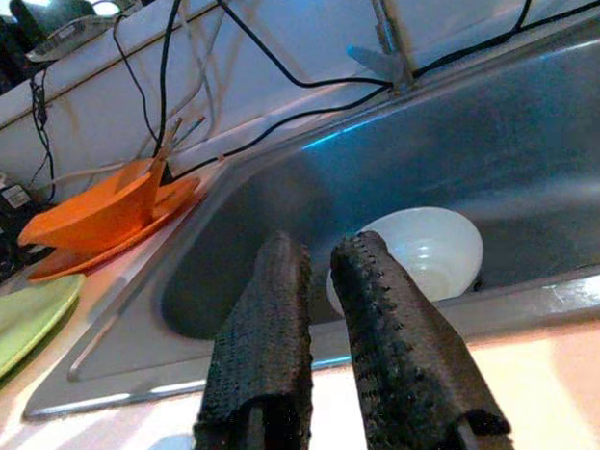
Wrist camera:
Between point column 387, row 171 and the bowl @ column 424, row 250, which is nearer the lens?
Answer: The bowl @ column 424, row 250.
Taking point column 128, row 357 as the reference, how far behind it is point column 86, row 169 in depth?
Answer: Roughly 455 millimeters.
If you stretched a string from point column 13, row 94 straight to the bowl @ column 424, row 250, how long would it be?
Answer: Roughly 697 millimeters.
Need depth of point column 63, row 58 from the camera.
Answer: Roughly 572 millimeters.
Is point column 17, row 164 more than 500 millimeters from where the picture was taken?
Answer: Yes.
